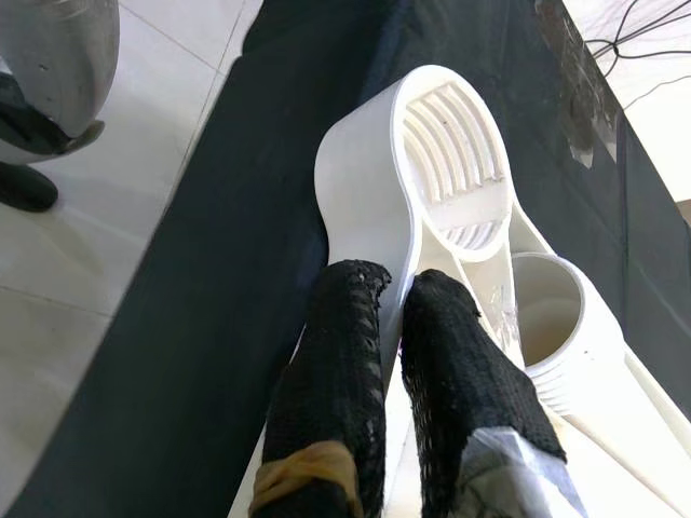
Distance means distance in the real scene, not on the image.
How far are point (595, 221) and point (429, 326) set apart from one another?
1.157ft

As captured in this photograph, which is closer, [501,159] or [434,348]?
[434,348]

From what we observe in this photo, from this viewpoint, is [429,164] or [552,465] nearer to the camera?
[552,465]

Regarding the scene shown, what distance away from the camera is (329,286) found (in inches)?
3.15

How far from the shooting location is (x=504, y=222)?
144 mm

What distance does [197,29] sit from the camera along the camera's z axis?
3.061 feet

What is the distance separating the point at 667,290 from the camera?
0.441 m

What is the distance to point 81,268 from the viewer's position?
2.323ft

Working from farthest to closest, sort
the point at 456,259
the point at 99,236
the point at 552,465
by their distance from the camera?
the point at 99,236
the point at 456,259
the point at 552,465

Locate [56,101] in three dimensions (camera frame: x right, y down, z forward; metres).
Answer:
(-0.246, -0.130, 0.369)

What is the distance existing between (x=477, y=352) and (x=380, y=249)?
46 millimetres

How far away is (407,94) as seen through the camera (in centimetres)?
13.1

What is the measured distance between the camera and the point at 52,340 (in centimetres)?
66.7

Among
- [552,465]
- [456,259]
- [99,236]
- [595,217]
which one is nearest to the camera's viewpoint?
[552,465]

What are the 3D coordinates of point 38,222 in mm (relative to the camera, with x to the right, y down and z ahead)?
(-479, -50, 676)

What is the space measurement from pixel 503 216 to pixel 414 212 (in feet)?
0.182

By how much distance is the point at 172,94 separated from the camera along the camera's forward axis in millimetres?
866

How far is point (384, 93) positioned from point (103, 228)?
0.742 m

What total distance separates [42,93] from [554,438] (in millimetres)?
440

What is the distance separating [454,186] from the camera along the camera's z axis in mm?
150

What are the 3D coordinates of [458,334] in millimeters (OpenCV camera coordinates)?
(18, 13, 70)

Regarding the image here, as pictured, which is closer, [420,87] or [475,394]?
[475,394]

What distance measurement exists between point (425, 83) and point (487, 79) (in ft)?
0.515
